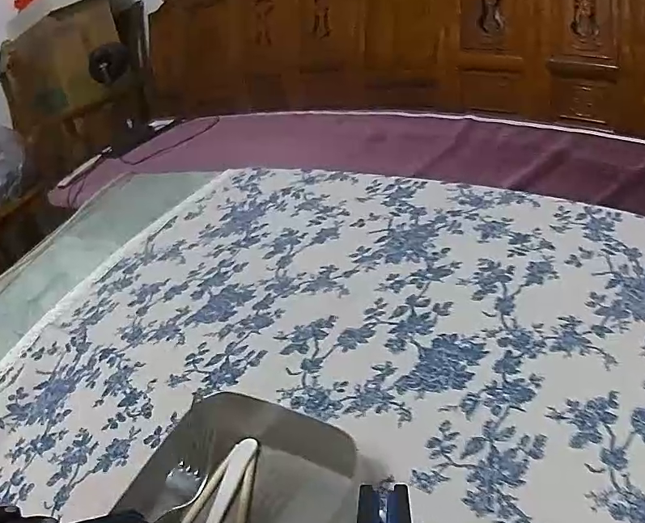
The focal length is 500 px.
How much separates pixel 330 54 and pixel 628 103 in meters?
0.789

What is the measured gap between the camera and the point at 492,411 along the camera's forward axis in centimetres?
30.3

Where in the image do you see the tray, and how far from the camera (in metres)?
(305, 441), 0.285 metres

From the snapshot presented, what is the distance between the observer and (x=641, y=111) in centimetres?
89.8

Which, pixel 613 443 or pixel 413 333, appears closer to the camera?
pixel 613 443

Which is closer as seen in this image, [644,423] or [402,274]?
[644,423]

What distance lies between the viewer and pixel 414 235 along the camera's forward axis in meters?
0.499

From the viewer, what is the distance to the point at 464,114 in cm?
115.1

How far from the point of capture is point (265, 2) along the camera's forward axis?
1.402 metres

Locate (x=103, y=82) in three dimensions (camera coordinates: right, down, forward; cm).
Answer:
(-78.0, -67.8, 159.4)

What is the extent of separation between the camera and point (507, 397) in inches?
12.15

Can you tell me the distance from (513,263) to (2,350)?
60.4 centimetres

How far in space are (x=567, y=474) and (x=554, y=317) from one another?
145mm

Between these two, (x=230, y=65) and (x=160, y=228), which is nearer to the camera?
(x=160, y=228)

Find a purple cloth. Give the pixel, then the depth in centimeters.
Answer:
(467, 150), 93.8 centimeters

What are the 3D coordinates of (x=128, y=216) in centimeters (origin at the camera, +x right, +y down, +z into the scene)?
(-30.9, -8.4, 75.8)

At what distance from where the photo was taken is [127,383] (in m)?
0.417

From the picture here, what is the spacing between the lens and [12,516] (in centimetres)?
18.4

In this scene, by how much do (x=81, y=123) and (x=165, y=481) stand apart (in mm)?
1697
